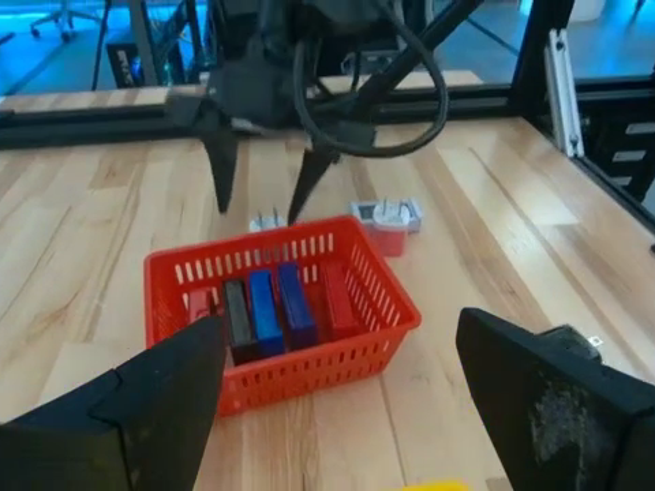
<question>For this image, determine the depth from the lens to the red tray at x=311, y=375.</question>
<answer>approximately 10.2 in</answer>
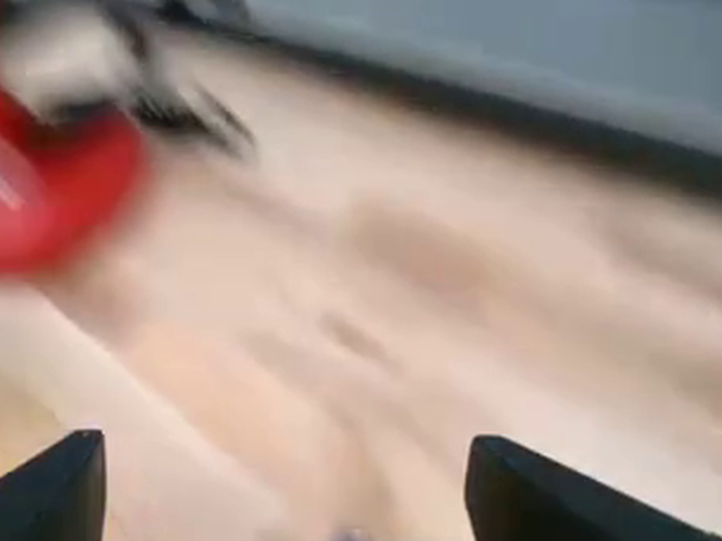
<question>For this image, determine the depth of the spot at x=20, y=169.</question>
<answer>approximately 19.2 in</answer>
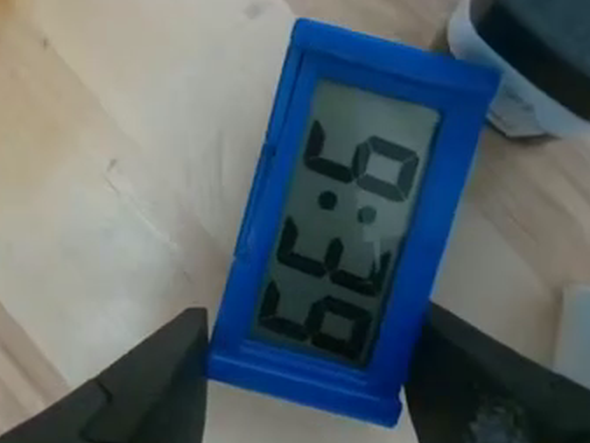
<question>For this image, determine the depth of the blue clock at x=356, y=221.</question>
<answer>approximately 3.8 in</answer>
